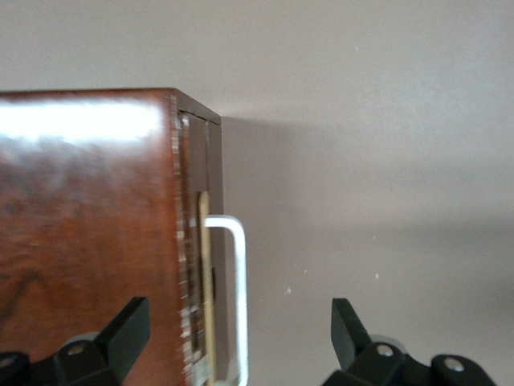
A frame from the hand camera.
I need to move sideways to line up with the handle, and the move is 0.5 inches to the left.
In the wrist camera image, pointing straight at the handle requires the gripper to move up.
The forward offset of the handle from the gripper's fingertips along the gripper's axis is 3.5 inches.
